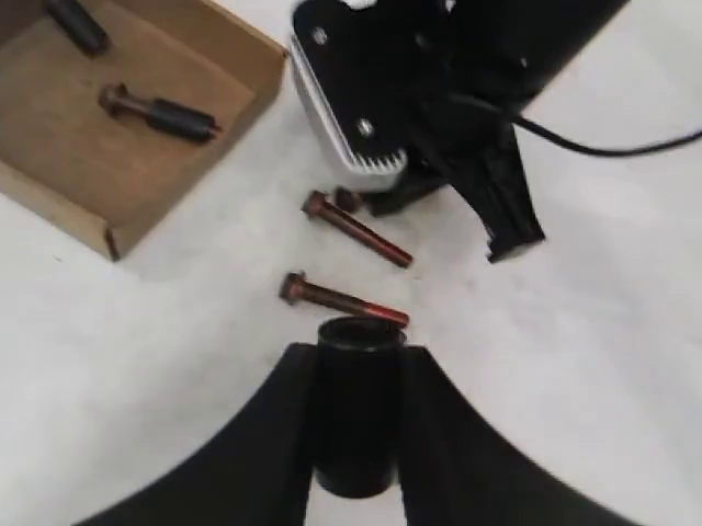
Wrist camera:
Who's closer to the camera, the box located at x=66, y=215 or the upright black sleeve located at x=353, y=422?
the upright black sleeve
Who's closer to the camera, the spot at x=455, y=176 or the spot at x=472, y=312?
the spot at x=455, y=176
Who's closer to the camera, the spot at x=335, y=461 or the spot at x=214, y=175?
the spot at x=335, y=461
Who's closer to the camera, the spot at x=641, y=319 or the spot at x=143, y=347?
the spot at x=143, y=347
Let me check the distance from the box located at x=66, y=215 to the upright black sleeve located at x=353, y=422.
21 cm
